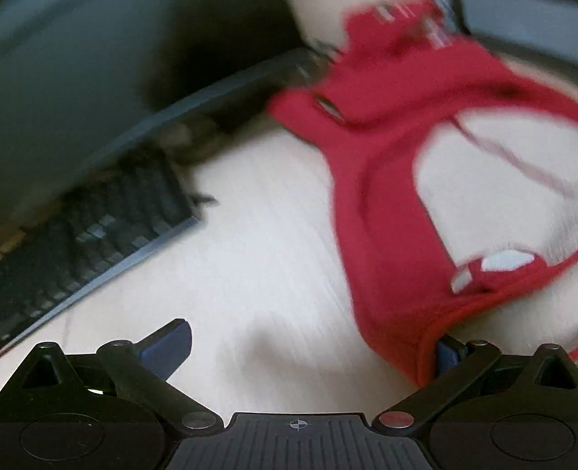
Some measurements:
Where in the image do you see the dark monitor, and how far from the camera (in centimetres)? 50,57, 22.5cm
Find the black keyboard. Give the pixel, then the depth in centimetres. 72,255, 29.9cm
